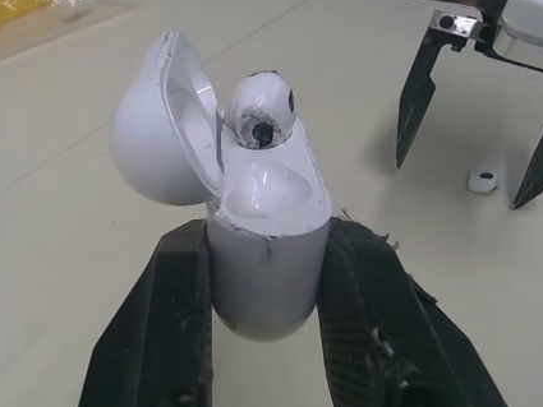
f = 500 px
The distance from the camera to the point at (87,33) exceeds that to the point at (169,179) by 393 mm.
The distance between the lens and the point at (69,5) is 502 mm.
The depth of the point at (245,162) is 83 mm.
